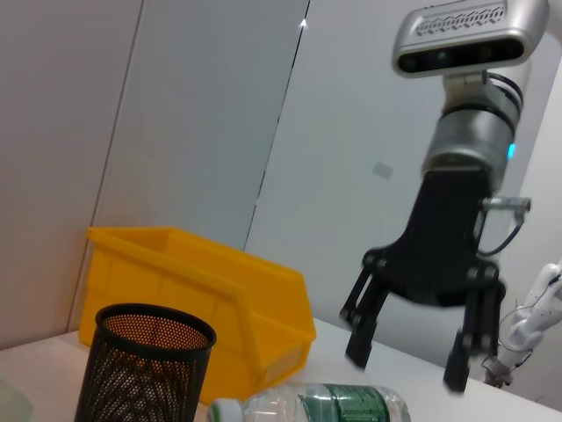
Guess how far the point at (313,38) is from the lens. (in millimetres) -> 905 millimetres.
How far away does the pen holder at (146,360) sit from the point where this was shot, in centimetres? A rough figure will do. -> 33 centimetres.
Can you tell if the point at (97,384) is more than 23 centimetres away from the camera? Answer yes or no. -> Yes.
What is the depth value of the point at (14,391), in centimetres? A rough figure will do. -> 34 centimetres.
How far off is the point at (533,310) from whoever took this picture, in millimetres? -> 1899 millimetres.
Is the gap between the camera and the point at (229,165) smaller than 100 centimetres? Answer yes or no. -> Yes.
